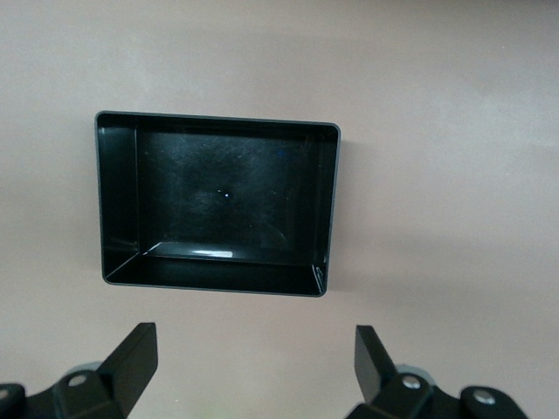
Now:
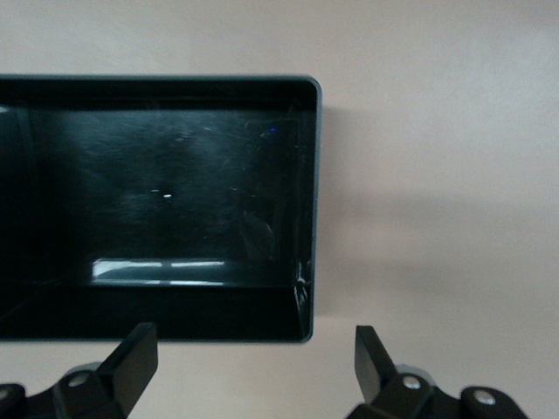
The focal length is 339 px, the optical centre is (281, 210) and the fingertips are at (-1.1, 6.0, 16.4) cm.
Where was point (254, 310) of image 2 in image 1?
[285, 277]
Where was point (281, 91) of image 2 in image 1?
[314, 130]
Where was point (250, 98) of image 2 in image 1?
[291, 132]
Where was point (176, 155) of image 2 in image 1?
[236, 167]
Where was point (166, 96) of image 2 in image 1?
[233, 127]
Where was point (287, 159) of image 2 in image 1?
[313, 174]
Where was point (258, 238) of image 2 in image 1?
[288, 229]
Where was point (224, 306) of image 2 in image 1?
[264, 273]
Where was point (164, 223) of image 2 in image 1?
[223, 214]
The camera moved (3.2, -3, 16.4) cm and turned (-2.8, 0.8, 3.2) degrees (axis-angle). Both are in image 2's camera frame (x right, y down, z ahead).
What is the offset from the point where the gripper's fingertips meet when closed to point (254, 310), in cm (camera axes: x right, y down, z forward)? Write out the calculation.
Same point in image 1: (285, 277)
Lens distortion: small
Corrected for the turn = (285, 277) rotated by (2.8, -0.8, -3.2) degrees = (283, 260)
Disparity in y = 260 - 310 = -50 px
Pixels from centre = 260 - 210 = 50 px
Depth = (focal length * move down - pixels from centre * move ahead) / disparity = (339 * (-3) - 50 * 16.4) / (-50) = (-1017 - 820) / (-50) = -1837 / (-50) = 36.7 cm
Right of the camera = (x - centre x) * depth / focal length = (254 - 281) * 36.7 / 339 = -2.9 cm
Down from the camera = (y - centre y) * depth / focal length = (310 - 210) * 36.7 / 339 = 10.8 cm
From the fingertips = (right, down, depth) - fingertips = (-2.9, 10.8, 36.7) - (-1.1, 6.0, 16.4) = (-1.8, 4.8, 20.3) cm
Between the fingers? no
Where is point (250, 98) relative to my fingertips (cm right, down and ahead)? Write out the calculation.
Same point in image 1: (291, 132)
Lens distortion: small
Corrected for the turn = (291, 132) rotated by (2.8, -0.8, -3.2) degrees = (281, 114)
Disparity in x = 281 - 250 = 31 px
Pixels from centre = 281 - 281 = 0 px
Depth = (focal length * move right - pixels from centre * move ahead) / disparity = (339 * 3.2 - 0 * 16.4) / 31 = (1084.8 - 0) / 31 = 1084.8 / 31 = 35.0 cm
Right of the camera = (x - centre x) * depth / focal length = (250 - 281) * 35.0 / 339 = -3.2 cm
Down from the camera = (y - centre y) * depth / focal length = (98 - 210) * 35.0 / 339 = -11.6 cm
From the fingertips = (right, down, depth) - fingertips = (-3.2, -11.6, 35.0) - (-1.1, 6.0, 16.4) = (-2.1, -17.6, 18.6) cm
Between the fingers? no
